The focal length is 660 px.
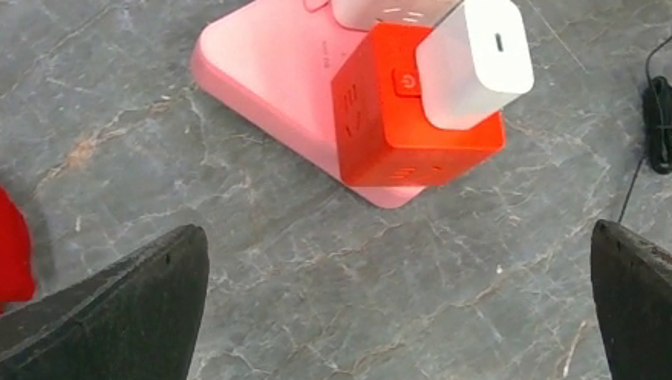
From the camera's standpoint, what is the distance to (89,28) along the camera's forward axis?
37.0cm

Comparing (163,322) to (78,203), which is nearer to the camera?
(163,322)

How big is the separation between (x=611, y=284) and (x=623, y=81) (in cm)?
31.8

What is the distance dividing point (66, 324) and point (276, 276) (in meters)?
0.25

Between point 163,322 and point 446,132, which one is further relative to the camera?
point 446,132

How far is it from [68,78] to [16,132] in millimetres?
37

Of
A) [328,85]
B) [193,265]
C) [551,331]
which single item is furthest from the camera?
[551,331]

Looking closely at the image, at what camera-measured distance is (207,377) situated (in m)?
0.33

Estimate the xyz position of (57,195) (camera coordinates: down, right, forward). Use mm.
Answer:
(2, -137, 345)

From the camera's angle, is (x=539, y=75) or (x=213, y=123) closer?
(x=213, y=123)

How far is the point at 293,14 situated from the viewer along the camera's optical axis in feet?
1.11

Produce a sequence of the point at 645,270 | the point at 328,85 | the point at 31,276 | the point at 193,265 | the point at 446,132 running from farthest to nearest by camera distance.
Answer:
the point at 328,85 → the point at 31,276 → the point at 446,132 → the point at 193,265 → the point at 645,270

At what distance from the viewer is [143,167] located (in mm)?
354

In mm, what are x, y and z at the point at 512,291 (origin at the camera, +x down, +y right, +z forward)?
(56, 98, 361)

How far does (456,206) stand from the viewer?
0.37 meters

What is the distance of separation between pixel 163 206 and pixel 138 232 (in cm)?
1.7

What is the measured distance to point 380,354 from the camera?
34.4 centimetres

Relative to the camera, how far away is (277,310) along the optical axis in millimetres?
344

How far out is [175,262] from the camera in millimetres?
131

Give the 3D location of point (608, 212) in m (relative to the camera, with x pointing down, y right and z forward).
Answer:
(0.013, 0.163, 0.381)

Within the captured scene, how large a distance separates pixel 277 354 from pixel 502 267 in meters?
0.13

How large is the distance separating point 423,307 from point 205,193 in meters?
0.13

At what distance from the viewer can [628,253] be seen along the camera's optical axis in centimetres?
12.0
